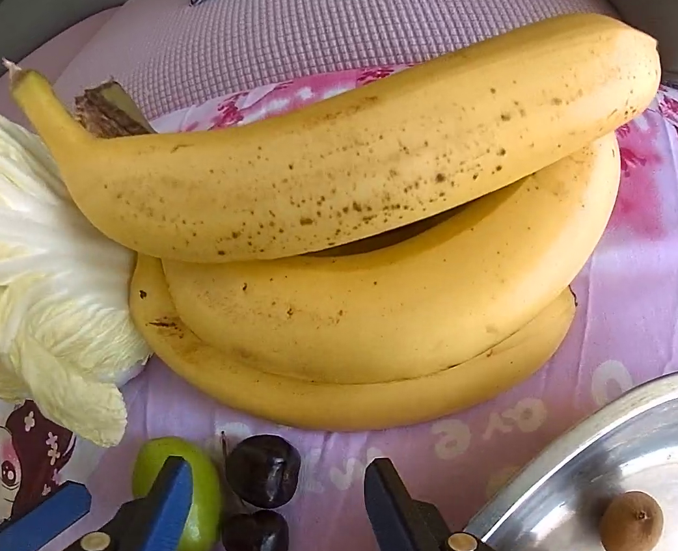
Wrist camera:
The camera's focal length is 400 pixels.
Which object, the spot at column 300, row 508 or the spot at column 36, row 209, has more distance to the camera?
The spot at column 300, row 508, I'd say.
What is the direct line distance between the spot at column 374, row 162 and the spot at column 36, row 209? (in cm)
They're about 9.4 centimetres apart.
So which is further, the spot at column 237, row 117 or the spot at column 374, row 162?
The spot at column 237, row 117, by depth.
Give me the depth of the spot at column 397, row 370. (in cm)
The depth is 11.1 centimetres.
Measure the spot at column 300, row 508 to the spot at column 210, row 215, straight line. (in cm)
Just about 12.2 centimetres.
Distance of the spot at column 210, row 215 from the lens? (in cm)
It's 9.0 centimetres away.
